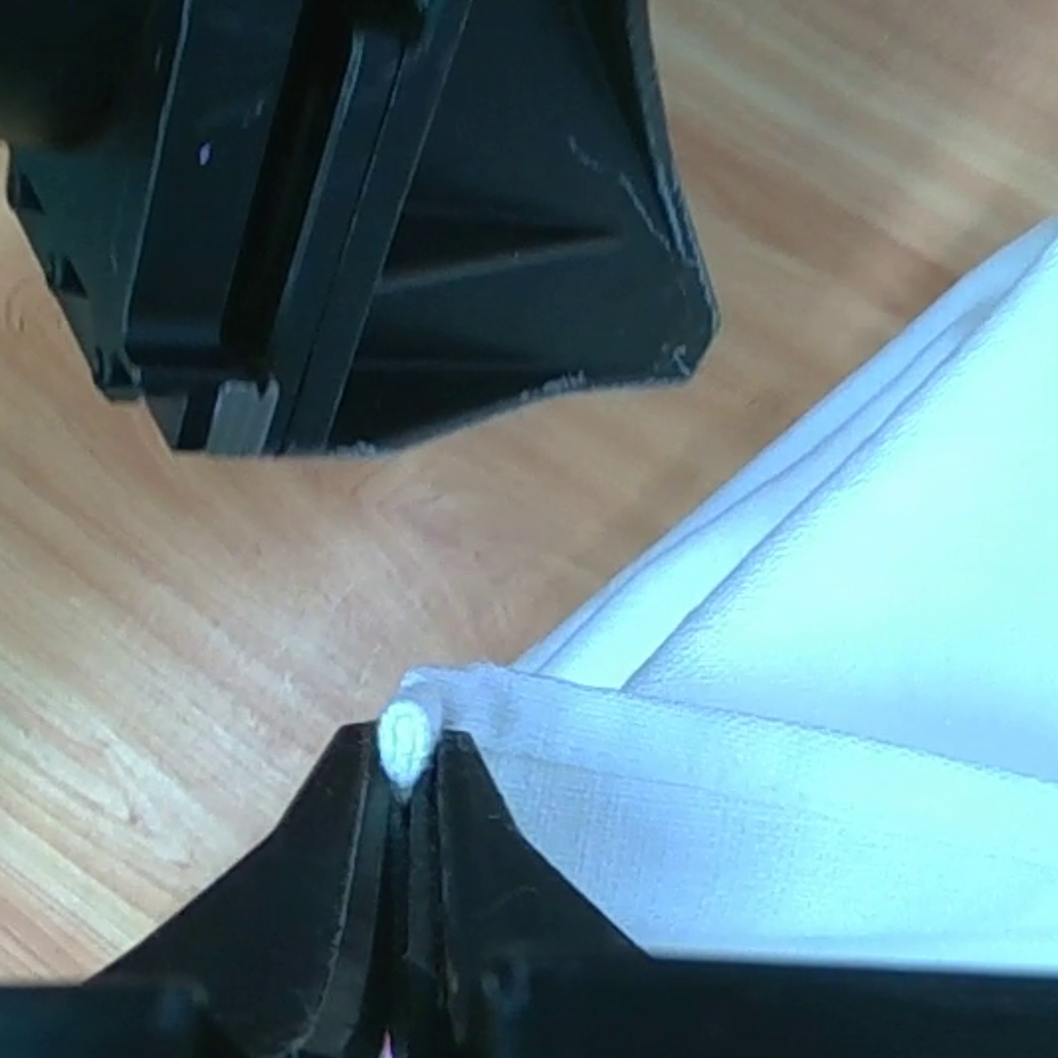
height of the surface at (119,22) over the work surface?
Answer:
About 16.1 cm
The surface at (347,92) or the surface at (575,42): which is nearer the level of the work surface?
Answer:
The surface at (575,42)
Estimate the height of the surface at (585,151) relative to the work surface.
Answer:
About 11.2 cm
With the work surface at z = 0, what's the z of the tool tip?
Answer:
About 12.4 cm
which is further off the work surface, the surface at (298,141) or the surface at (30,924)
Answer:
The surface at (298,141)
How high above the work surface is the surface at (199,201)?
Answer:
About 15.6 cm
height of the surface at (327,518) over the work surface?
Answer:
About 0.0 cm
